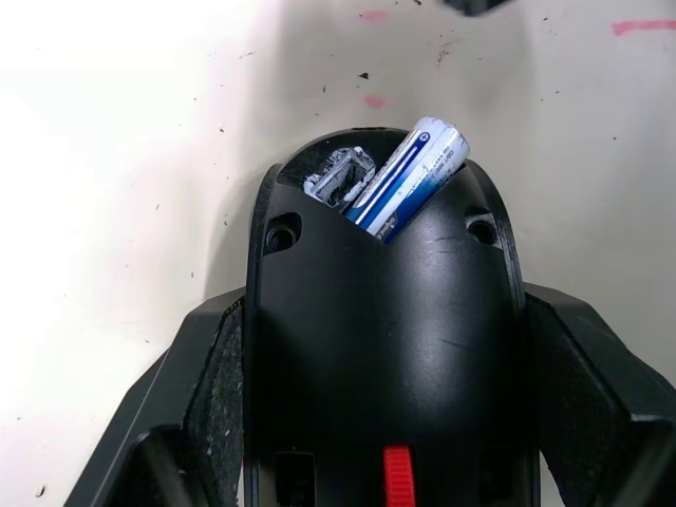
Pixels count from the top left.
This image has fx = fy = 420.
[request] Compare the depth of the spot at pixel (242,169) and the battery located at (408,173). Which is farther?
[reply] spot at pixel (242,169)
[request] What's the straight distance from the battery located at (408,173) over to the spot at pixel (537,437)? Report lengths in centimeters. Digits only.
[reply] 5.9
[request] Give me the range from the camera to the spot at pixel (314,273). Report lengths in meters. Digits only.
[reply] 0.082
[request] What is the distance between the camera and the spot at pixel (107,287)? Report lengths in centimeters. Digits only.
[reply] 11.1
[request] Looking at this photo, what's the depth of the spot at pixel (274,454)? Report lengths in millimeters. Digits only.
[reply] 75
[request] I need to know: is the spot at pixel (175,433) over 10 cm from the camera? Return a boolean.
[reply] False
